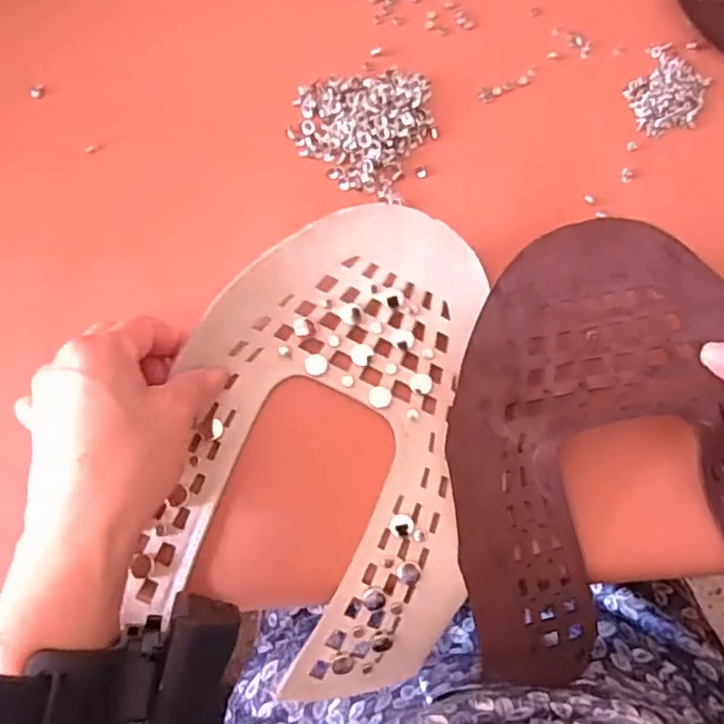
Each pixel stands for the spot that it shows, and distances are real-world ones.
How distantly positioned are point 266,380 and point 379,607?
130 millimetres

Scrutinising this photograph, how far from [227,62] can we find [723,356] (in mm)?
334

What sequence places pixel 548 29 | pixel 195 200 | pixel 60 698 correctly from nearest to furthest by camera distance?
1. pixel 60 698
2. pixel 195 200
3. pixel 548 29

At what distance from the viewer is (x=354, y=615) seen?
0.304 m

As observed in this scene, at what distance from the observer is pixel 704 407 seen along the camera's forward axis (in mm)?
304

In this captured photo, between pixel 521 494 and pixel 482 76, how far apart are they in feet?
0.857

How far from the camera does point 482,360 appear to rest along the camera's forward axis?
32.2 cm

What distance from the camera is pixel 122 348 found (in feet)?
0.891

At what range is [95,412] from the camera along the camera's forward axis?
0.251 m

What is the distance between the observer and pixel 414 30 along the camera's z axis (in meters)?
0.404

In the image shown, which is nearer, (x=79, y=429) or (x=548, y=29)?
(x=79, y=429)

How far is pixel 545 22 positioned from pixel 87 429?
373mm

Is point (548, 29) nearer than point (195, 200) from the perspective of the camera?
No

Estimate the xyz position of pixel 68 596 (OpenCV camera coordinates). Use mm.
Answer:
(-105, 85, 225)

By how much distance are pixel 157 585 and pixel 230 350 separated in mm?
122

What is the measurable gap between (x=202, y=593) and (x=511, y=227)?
26.0cm

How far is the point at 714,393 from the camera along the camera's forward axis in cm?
30.4

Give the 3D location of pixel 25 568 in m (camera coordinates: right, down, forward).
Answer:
(-0.124, 0.077, 0.232)

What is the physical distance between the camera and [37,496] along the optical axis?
25.3 cm

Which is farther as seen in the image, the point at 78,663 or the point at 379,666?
the point at 379,666

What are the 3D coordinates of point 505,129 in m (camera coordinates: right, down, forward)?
(0.090, -0.144, 0.386)

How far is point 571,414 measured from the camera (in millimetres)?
311

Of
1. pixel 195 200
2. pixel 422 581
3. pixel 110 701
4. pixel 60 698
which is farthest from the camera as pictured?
pixel 195 200
